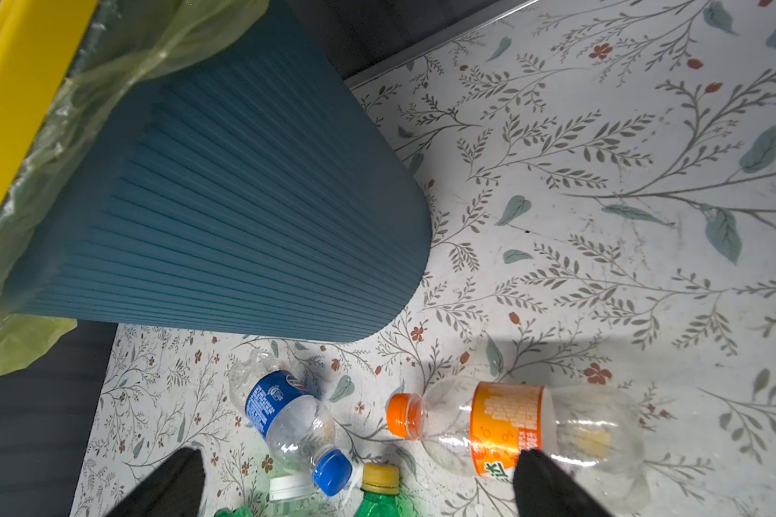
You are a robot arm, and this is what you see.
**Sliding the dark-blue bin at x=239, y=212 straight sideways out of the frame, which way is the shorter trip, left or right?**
left

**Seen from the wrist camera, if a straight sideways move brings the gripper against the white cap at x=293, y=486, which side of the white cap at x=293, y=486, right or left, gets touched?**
right

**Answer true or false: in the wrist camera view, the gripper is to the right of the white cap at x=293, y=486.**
true

